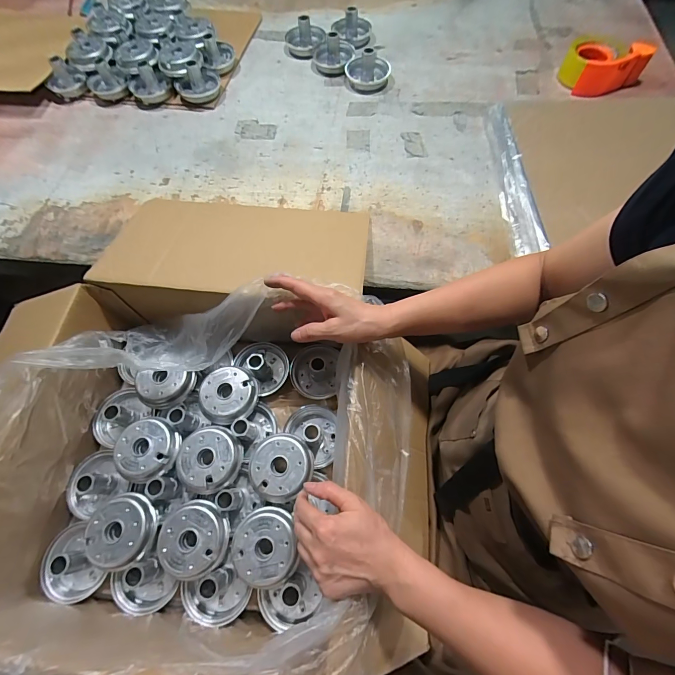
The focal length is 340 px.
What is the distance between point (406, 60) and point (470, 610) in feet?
3.489

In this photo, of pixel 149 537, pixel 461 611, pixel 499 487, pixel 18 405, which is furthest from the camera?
pixel 149 537

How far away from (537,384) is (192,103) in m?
0.877

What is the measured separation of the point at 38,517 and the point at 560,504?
61.9 cm

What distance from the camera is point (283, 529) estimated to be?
1.453ft

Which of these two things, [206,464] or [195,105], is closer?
[206,464]

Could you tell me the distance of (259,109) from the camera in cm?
75.6

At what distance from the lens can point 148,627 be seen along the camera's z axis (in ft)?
1.336

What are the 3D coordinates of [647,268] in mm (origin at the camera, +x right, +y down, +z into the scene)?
(204, -45, 224)

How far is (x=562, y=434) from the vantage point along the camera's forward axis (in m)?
0.280

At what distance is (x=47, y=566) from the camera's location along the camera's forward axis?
46.0cm

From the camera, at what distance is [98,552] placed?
44.1 cm

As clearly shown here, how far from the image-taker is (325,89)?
785 mm

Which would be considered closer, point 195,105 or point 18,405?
point 18,405

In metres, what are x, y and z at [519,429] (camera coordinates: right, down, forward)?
(0.180, 0.091, 0.337)

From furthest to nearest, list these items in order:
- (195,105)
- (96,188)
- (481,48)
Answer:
(481,48), (195,105), (96,188)

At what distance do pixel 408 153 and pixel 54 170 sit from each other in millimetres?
714

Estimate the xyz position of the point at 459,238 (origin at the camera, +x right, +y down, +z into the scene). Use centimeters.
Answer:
(20.8, -16.9, 58.1)

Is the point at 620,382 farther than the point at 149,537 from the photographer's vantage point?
No

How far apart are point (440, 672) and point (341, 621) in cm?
22.8

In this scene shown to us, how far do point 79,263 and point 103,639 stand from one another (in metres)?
0.541

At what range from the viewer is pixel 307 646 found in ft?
1.032

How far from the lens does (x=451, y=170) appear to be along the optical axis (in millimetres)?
654
